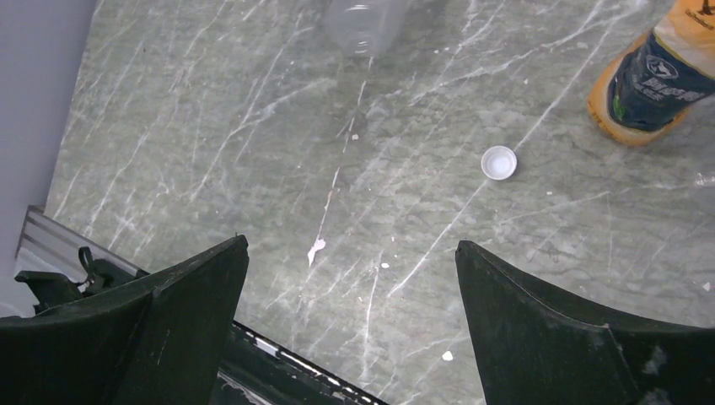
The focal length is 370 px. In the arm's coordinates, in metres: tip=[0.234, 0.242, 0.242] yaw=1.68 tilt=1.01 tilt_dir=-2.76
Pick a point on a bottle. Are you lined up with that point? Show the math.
Bottle: at (363, 21)
Where the gripper would land if it went straight down: (453, 237)
Offset right in the image ≈ -0.092 m
Offset up in the image ≈ 0.240 m
Image right, in the arm's axes = (cos(yaw), sin(yaw)) = (cos(1.68), sin(1.68)) = (-0.109, 0.994)
Image up, in the arm's axes = (-sin(yaw), cos(yaw)) = (-0.994, -0.109)
Move = offset right × image right + offset up × image up = -0.092 × (-0.109, 0.994) + 0.240 × (-0.994, -0.109) = (-0.229, -0.118) m
Goal = tip + move = (0.234, 0.242) + (-0.229, -0.118) = (0.005, 0.124) m
Length of the move = √((-0.229)² + (-0.118)²) = 0.258 m
Lined up (within 0.02 m)? 0.258 ≥ 0.02, so no
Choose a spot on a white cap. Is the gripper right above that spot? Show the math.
White cap: at (497, 158)
Where the gripper would land if it went straight down: (453, 237)
Offset right in the image ≈ 0.045 m
Offset up in the image ≈ 0.076 m
Image right, in the arm's axes = (cos(yaw), sin(yaw)) = (cos(1.68), sin(1.68)) = (-0.109, 0.994)
Image up, in the arm's axes = (-sin(yaw), cos(yaw)) = (-0.994, -0.109)
Move = offset right × image right + offset up × image up = 0.045 × (-0.109, 0.994) + 0.076 × (-0.994, -0.109) = (-0.080, 0.036) m
Goal = tip + move = (0.234, 0.242) + (-0.080, 0.036) = (0.154, 0.278) m
Length of the move = √((-0.080)² + 0.036²) = 0.088 m
Lined up (within 0.02 m)? 0.088 ≥ 0.02, so no
